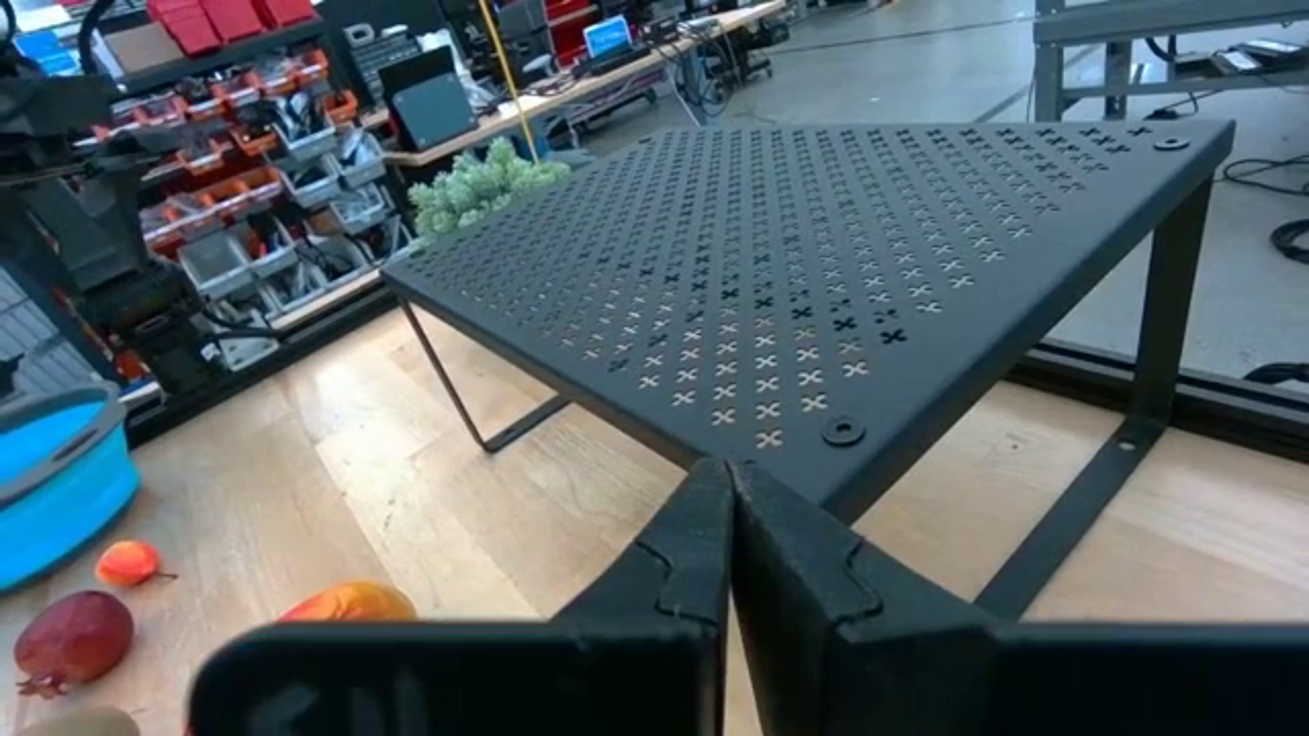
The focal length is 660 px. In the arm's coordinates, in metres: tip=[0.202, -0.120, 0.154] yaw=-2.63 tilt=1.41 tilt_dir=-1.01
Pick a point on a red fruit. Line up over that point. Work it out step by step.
Red fruit: pixel (74, 640)
Spot straight below the gripper: below the image
Offset right in the image ~ -0.375 m
Offset up in the image ~ 0.145 m
Image right, in the arm's axes = (cos(yaw), sin(yaw)) = (cos(-2.63), sin(-2.63)) = (-0.872, -0.490)
Image up, in the arm's axes = (-sin(yaw), cos(yaw)) = (0.490, -0.872)
Move = offset right * image right + offset up * image up = -0.375 * (-0.872, -0.490) + 0.145 * (0.490, -0.872) = (0.398, 0.057) m
Goal = tip + move = (0.202, -0.120) + (0.398, 0.057) = (0.600, -0.063) m
Distance to move = sqrt(0.398**2 + 0.057**2) = 0.402 m
Lined up already (within 0.02 m)? 0.402 >= 0.02, so no
